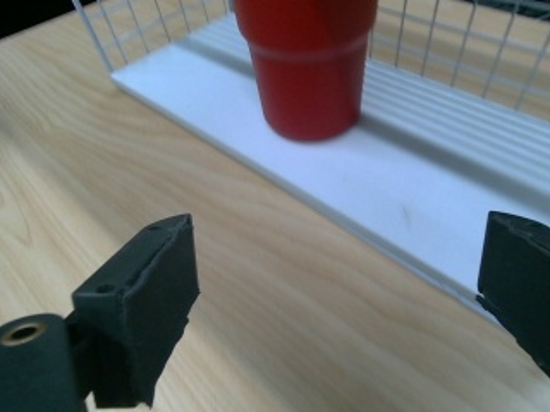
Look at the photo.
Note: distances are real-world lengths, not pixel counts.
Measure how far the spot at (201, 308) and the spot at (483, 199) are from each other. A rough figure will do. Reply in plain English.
Roughly 0.19 m in a straight line.
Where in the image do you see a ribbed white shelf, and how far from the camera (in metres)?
(423, 196), 0.25 m
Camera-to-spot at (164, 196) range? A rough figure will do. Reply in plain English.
Depth: 0.28 m.
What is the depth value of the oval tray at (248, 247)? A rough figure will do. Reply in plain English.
The camera can't see the oval tray from here.
